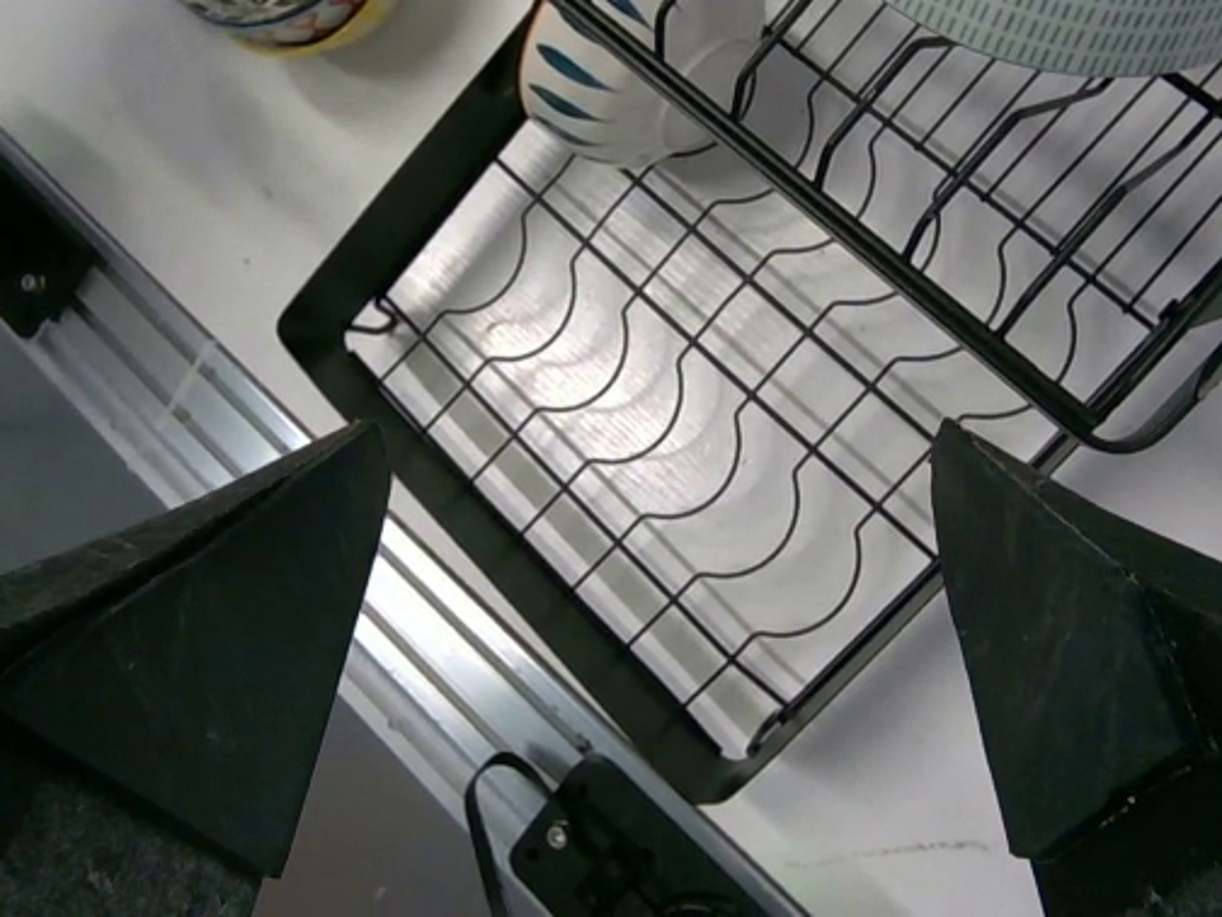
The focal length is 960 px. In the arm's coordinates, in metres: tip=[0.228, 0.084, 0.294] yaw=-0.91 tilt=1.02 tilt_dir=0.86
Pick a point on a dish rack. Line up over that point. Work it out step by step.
Dish rack: pixel (665, 384)
Going straight down, the gripper lands at: (877, 438)
Gap right in the picture ≈ -0.095 m
Gap up in the picture ≈ 0.024 m
Picture right, in the arm's axes = (cos(yaw), sin(yaw)) = (cos(-0.91), sin(-0.91)) = (0.614, -0.790)
Picture up, in the arm's axes = (-sin(yaw), cos(yaw)) = (0.790, 0.614)
Move = gap right * picture right + gap up * picture up = -0.095 * (0.614, -0.790) + 0.024 * (0.790, 0.614) = (-0.039, 0.090) m
New position = tip + move = (0.228, 0.084) + (-0.039, 0.090) = (0.189, 0.174) m
Length of the move = sqrt((-0.039)^2 + 0.090^2) = 0.098 m
Lined up already (within 0.02 m)? 0.098 >= 0.02, so no
